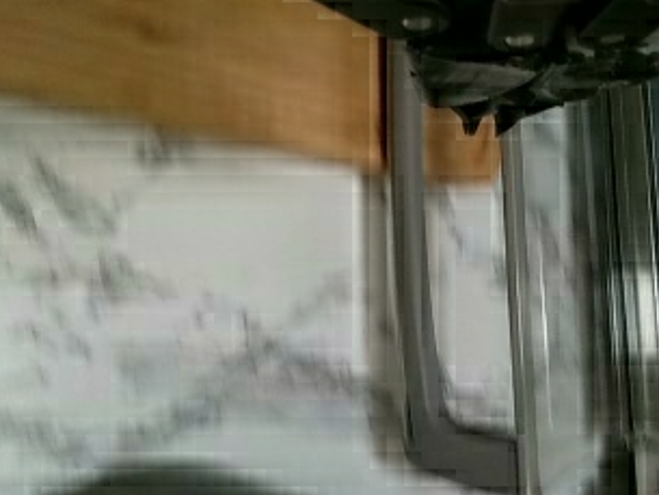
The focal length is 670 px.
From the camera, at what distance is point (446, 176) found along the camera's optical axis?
35.9 centimetres

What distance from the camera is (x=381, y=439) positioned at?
0.341m

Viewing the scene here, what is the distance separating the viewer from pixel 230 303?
301 millimetres

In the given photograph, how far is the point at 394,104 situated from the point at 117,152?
0.437ft

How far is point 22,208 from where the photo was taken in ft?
0.846

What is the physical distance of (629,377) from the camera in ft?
1.370

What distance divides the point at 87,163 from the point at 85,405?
0.310 feet

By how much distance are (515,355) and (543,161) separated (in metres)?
0.191

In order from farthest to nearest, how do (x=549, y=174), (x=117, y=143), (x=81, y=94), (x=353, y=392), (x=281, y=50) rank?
(x=549, y=174), (x=353, y=392), (x=281, y=50), (x=117, y=143), (x=81, y=94)

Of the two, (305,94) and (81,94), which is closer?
(81,94)

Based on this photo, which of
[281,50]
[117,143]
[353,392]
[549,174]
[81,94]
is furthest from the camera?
[549,174]

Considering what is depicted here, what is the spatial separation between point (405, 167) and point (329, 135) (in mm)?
40

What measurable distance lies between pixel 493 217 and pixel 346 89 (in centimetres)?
13.7

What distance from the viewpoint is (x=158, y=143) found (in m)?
0.289

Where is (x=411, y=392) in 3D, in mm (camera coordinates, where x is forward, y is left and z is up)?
(310, -38, -67)

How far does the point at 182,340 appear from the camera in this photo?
28.8cm

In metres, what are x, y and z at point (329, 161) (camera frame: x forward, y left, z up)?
(0.328, 0.000, 0.043)

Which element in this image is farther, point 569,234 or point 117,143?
point 569,234

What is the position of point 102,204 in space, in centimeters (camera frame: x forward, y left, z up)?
(27.4, 9.1, 1.7)

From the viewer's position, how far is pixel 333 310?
1.088 ft

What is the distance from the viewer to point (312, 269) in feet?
1.072

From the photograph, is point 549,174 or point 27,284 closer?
point 27,284

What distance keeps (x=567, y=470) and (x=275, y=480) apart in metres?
0.210
